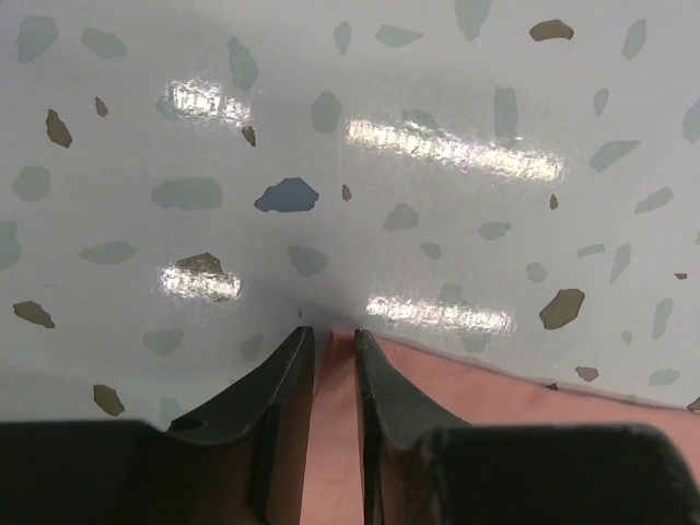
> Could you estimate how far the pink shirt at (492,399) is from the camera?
The pink shirt at (492,399) has a depth from the camera of 17.0 centimeters.
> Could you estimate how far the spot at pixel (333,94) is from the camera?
The spot at pixel (333,94) has a depth from the camera of 12.8 centimeters.
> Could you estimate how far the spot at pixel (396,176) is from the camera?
The spot at pixel (396,176) has a depth from the camera of 13.8 centimeters.
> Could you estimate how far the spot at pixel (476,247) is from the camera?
The spot at pixel (476,247) has a depth from the camera of 14.9 centimeters.
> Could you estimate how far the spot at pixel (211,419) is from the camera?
The spot at pixel (211,419) has a depth from the camera of 7.3 centimeters.
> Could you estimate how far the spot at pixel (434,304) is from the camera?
The spot at pixel (434,304) has a depth from the camera of 15.4 centimeters.
